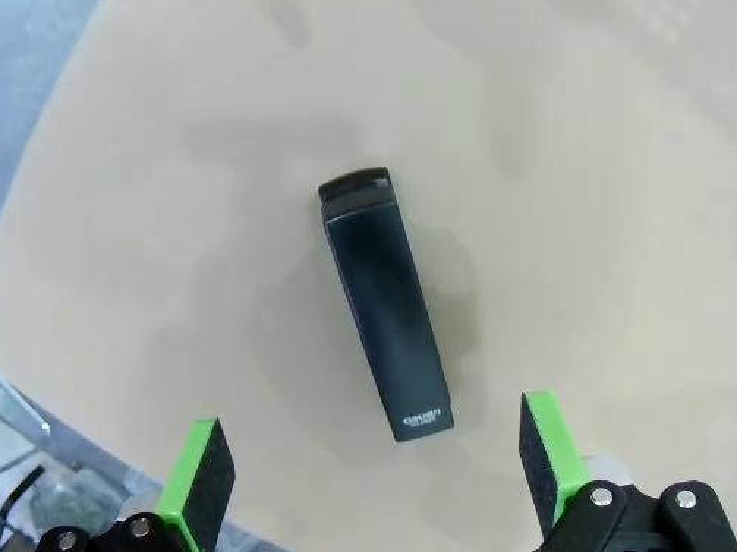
distance from camera to point 705,47?
a: 22.9 centimeters b: 15.2 centimeters

a: 22.9 centimeters

I want the depth gap: how far behind point 369,214 is point 624,174?
a: 10.9 centimeters b: 3.0 centimeters c: 1.6 centimeters d: 5.7 centimeters

d: 5.7 centimeters

How far is point 317,34 located from point 482,293?
a: 5.2 centimeters b: 14.5 centimeters c: 8.7 centimeters d: 24.2 centimeters

b: 14.5 centimeters

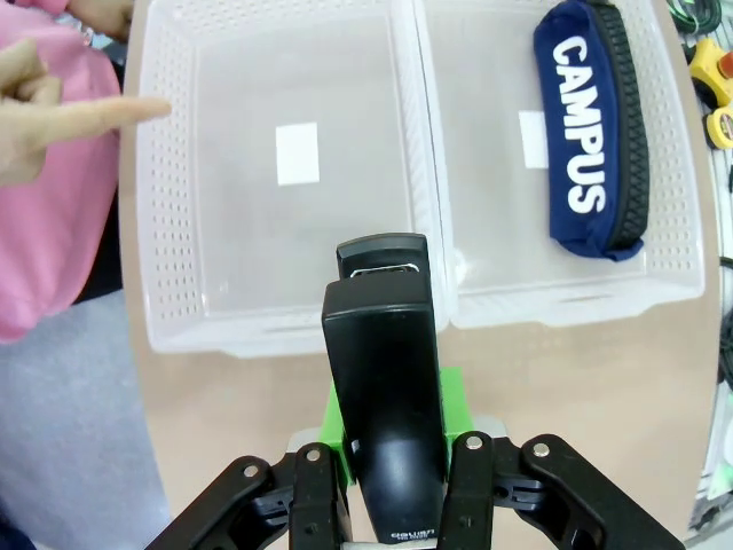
distance from camera to point 577,347?
a: 85.7 centimeters b: 33.4 centimeters c: 53.5 centimeters

b: 33.4 centimeters

How far is point 379,252 located from point 320,118?
a: 48.2 centimeters b: 23.8 centimeters

b: 23.8 centimeters

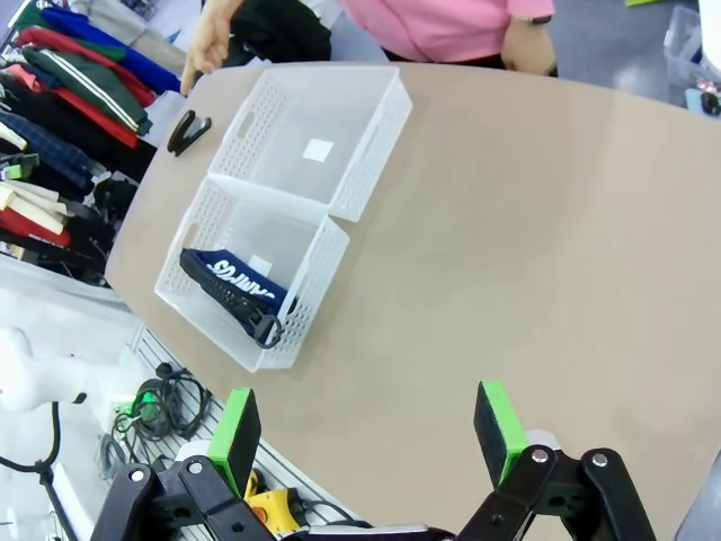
distance from camera to point 284,479?
a: 120.8 centimeters b: 64.7 centimeters

b: 64.7 centimeters

How far is point 515,139 located from point 284,479?
a: 112.3 centimeters b: 64.0 centimeters

b: 64.0 centimeters

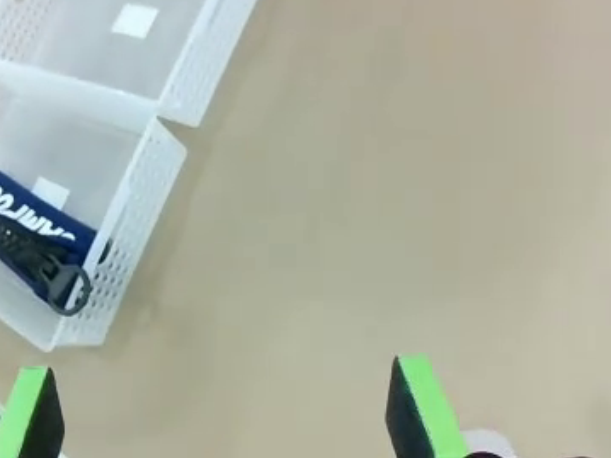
distance from camera to point 28,210?
a: 26.1 centimeters b: 56.0 centimeters

b: 56.0 centimeters

How far is point 438,213 located from point 193,65?
a: 42.0 centimeters b: 12.7 centimeters c: 23.1 centimeters

c: 23.1 centimeters

